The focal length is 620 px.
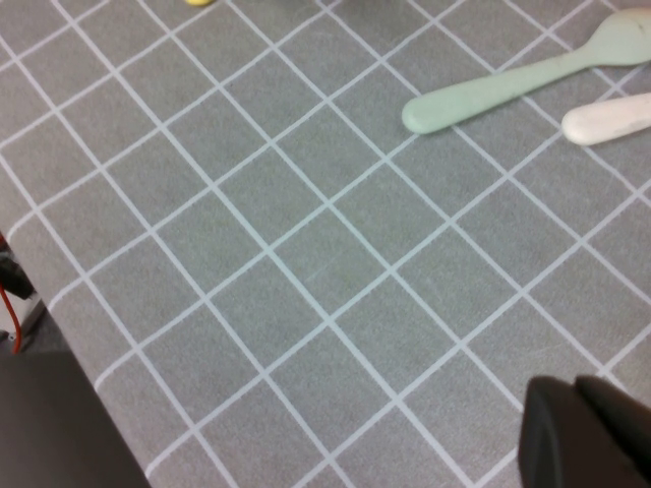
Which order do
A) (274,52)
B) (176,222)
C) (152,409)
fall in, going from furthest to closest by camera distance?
(274,52) → (176,222) → (152,409)

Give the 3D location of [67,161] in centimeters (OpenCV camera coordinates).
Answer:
(-13.9, -5.3, 33.9)

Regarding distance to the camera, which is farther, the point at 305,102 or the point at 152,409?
the point at 305,102

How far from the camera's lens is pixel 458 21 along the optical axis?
35.3 cm

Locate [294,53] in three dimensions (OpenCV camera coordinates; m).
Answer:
(-0.017, -0.117, 0.353)

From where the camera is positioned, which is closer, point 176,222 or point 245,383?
point 245,383

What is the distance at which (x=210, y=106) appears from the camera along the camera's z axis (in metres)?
0.345

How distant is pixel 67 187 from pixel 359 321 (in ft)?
0.567

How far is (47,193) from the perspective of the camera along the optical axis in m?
0.332

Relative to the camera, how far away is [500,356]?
28.4cm

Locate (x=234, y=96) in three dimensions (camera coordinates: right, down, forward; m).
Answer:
(-0.050, -0.091, 0.346)

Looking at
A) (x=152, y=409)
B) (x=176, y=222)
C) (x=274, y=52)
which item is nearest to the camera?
(x=152, y=409)

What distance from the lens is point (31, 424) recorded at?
2.428ft

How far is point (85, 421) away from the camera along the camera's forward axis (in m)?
0.733

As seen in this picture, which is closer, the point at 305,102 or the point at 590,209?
the point at 590,209

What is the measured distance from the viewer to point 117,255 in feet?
1.038

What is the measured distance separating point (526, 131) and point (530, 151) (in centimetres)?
1.2

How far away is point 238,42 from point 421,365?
0.212 meters

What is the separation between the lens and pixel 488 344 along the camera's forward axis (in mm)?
286

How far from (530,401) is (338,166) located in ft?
0.743

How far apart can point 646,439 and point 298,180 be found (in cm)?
25.0

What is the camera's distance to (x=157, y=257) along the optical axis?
0.314 meters

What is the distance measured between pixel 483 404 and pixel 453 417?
15 mm
